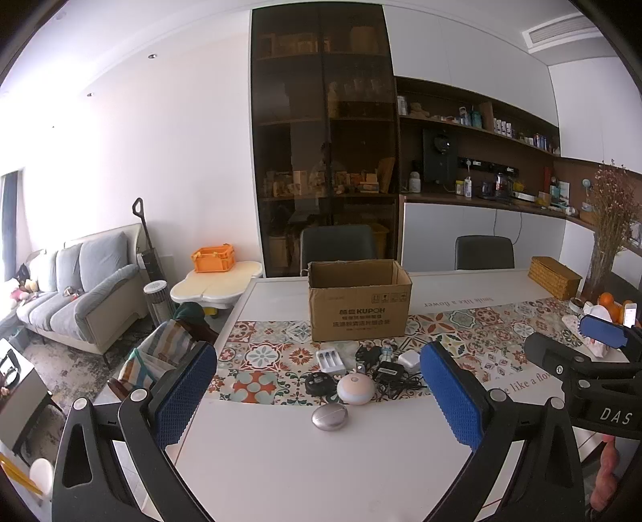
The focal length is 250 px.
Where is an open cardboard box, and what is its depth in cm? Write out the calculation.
Location: (359, 305)
Edges: (308, 302), (410, 298)
Size in the image = √((410 - 308)² + (302 - 298)²) = 102 px
Actual size ≈ 22.6 cm
Depth = focal length · actual size / size in the image = 250 · 22.6 / 102 = 55.4 cm
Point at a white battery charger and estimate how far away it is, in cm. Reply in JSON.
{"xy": [330, 360], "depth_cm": 51.3}
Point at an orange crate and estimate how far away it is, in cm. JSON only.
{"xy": [213, 257], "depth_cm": 162.7}
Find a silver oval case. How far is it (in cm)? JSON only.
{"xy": [330, 416], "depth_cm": 35.7}
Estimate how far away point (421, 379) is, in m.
0.444
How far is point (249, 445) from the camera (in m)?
0.326
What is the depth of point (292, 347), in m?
0.570
